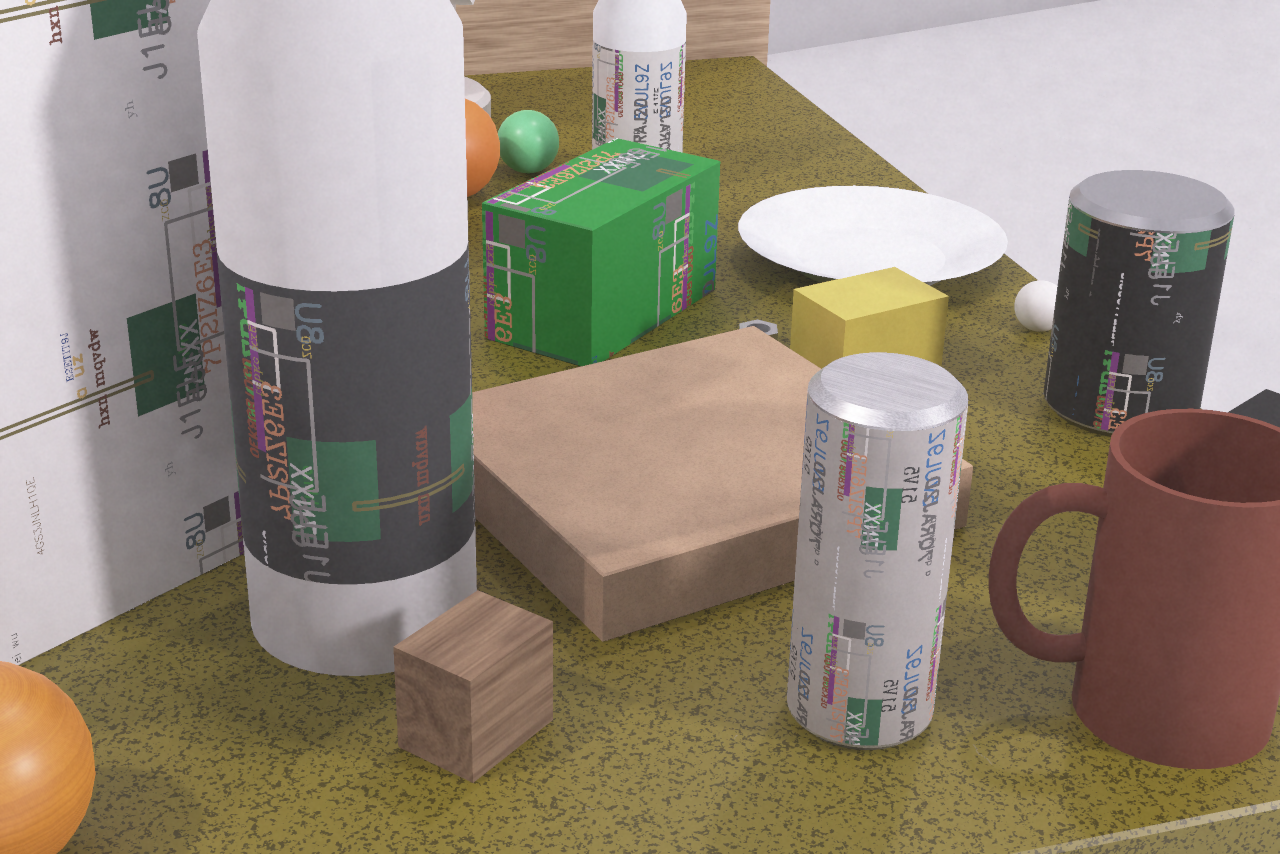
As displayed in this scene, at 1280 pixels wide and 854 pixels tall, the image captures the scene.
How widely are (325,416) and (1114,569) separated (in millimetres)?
277

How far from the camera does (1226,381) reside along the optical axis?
2.95 metres

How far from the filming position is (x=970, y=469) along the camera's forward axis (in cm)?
78.3

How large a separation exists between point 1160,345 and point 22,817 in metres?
0.54

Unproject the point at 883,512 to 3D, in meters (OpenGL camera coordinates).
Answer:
(0.080, -0.028, -0.607)

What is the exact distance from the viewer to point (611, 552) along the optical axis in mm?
713

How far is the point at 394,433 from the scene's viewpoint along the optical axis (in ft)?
2.13

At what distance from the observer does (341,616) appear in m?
0.68

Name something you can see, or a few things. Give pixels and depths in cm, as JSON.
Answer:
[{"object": "plate", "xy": [872, 233], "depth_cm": 109.4}, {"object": "block", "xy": [869, 317], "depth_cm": 87.7}]

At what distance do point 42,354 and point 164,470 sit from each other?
79 millimetres

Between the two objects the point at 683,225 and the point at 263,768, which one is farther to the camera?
the point at 683,225

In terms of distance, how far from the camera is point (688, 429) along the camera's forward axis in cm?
80.7

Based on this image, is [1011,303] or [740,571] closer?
[740,571]

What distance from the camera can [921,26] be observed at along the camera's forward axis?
188.84 inches

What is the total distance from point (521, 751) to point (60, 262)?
236 millimetres

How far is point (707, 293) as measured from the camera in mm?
1016

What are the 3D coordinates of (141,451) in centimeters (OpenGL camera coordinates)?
(-18.9, -0.9, -70.6)

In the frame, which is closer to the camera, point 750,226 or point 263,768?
point 263,768
